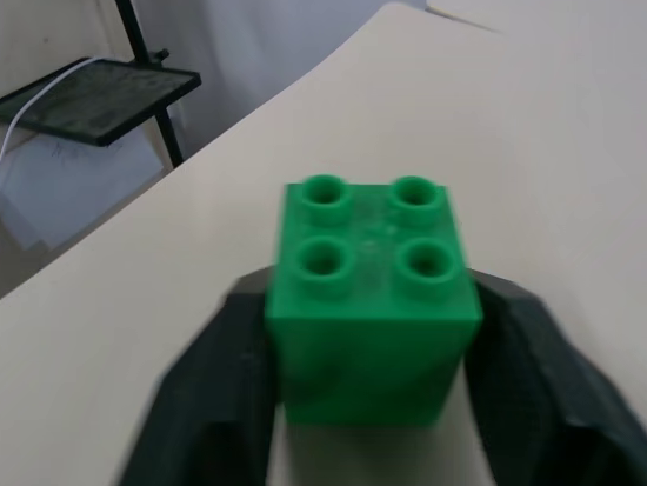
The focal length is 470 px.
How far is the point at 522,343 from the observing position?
0.067 metres

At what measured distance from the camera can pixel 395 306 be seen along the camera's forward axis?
70 mm

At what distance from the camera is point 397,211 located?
8.2 centimetres

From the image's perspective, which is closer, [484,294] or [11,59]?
[484,294]

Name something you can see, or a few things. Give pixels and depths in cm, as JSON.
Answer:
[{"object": "green brick", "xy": [371, 311], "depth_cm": 6.9}]

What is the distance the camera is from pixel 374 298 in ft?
0.233

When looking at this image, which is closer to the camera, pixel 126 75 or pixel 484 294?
pixel 484 294

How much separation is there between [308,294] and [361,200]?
0.026 metres

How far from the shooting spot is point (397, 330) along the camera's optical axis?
0.070m

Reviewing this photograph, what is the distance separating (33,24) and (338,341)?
981mm

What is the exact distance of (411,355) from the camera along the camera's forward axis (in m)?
0.076

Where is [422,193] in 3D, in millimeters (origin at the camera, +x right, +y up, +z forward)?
(19, 9, 89)

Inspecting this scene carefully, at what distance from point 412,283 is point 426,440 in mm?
37

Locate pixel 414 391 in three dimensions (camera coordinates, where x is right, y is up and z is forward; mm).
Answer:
(17, -27, 83)

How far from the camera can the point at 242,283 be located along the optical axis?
0.083m

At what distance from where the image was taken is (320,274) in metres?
0.077
